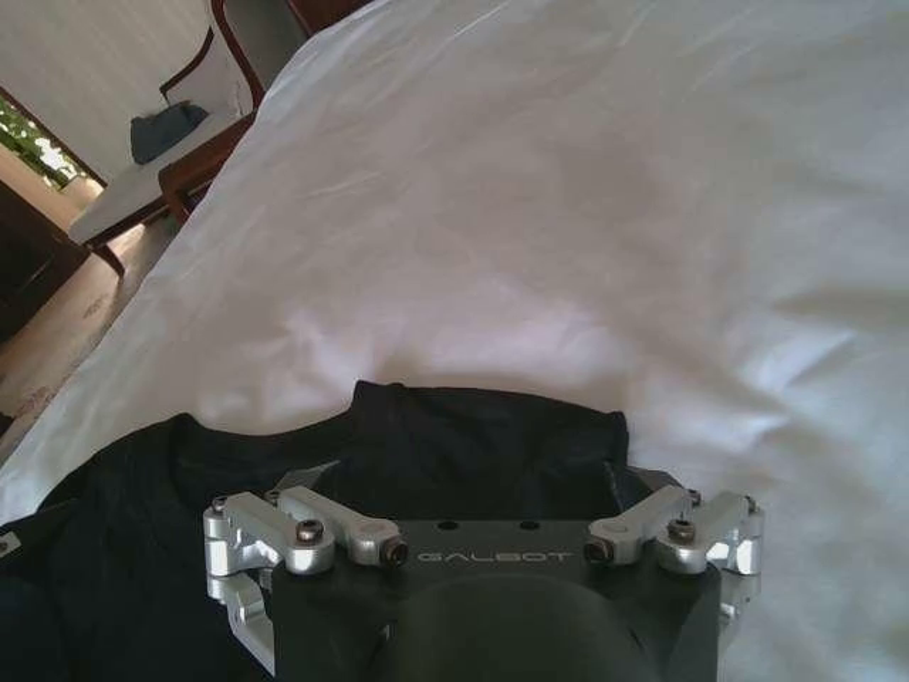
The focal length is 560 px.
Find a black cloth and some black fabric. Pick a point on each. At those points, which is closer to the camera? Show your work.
Black cloth: pixel (118, 604), depth ~ 31.1 cm
Black fabric: pixel (159, 131), depth ~ 313.2 cm
Depths: 31.1 < 313.2
Closer: black cloth
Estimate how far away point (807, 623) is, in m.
0.16
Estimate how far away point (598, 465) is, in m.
0.22
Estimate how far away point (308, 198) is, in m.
0.57
